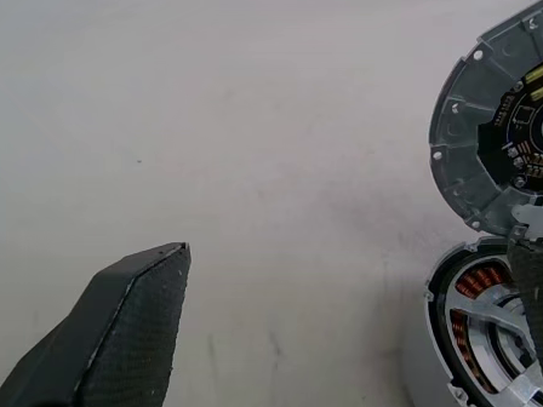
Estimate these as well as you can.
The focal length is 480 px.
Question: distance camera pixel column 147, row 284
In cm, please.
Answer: About 7.9 cm

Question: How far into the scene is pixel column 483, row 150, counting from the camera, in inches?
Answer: About 6.2 in

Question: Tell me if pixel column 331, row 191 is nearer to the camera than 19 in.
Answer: Yes

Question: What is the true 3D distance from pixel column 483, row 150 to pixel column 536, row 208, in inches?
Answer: About 1.1 in

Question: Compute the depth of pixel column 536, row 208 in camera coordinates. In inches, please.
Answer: About 6.3 in

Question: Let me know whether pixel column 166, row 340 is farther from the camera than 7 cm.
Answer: Yes

